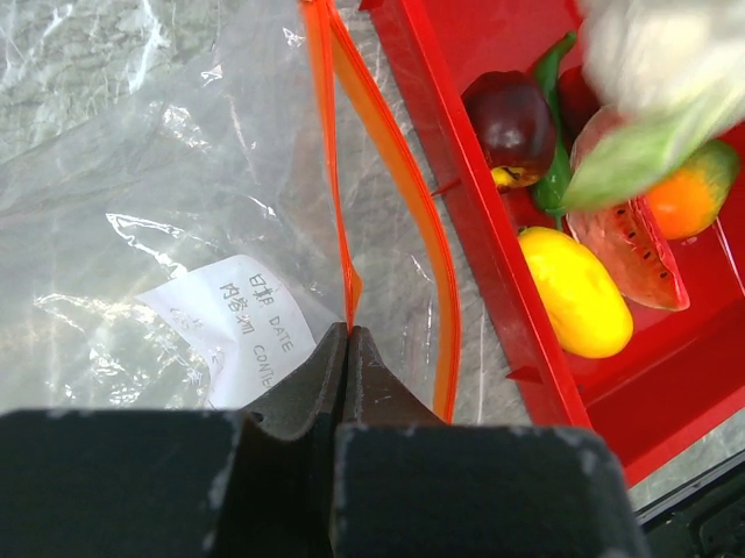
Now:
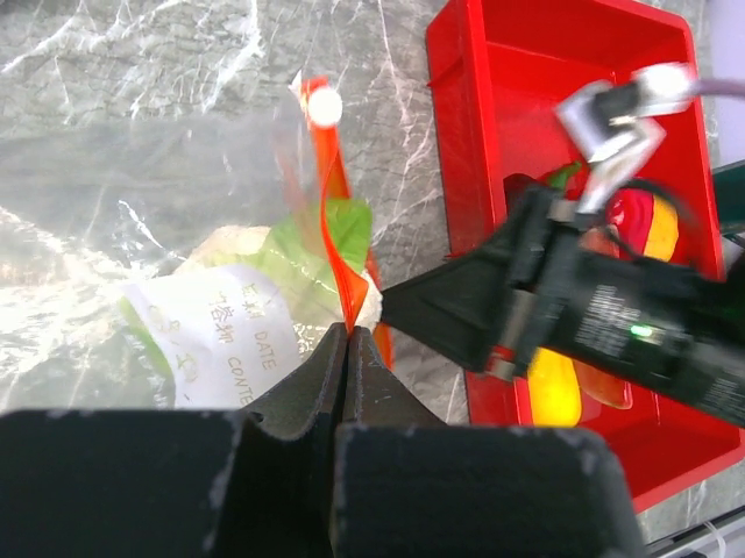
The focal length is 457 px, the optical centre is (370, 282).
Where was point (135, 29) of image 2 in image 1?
[30, 66]
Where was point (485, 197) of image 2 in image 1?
[445, 118]
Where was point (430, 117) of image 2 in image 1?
[376, 45]
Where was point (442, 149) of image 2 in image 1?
[399, 75]
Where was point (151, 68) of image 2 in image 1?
[59, 100]
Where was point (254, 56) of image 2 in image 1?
[160, 48]
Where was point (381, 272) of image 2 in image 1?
[365, 233]
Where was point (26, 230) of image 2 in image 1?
out of view
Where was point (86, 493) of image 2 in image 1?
on the gripper
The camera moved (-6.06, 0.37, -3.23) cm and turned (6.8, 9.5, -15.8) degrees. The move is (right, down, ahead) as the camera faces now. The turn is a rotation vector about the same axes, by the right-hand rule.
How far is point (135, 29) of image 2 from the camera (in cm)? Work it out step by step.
Match in image 1: (30, 66)
Lens distortion: small
With the camera's turn undone = (30, 66) rotated by (-6.8, -9.5, 15.8) degrees = (-2, 6)
Disparity in x = -2 - 135 = -137 px
Pixels from centre = -2 - 370 = -372 px
Depth = (focal length × move right - pixels from centre × move ahead) / disparity = (457 × (-6.06) - (-372) × (-3.23)) / (-137) = (-2769.42 - 1201.56) / (-137) = -3970.98 / (-137) = 29.0 cm
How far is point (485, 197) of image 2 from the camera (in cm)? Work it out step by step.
Match in image 1: (445, 118)
Lens distortion: small
With the camera's turn undone = (445, 118) rotated by (-6.8, -9.5, 15.8) degrees = (401, 194)
Disparity in x = 401 - 485 = -84 px
Pixels from centre = 401 - 370 = 31 px
Depth = (focal length × move right - pixels from centre × move ahead) / disparity = (457 × (-6.06) - 31 × (-3.23)) / (-84) = (-2769.42 - (-100.13)) / (-84) = -2669.29 / (-84) = 31.8 cm
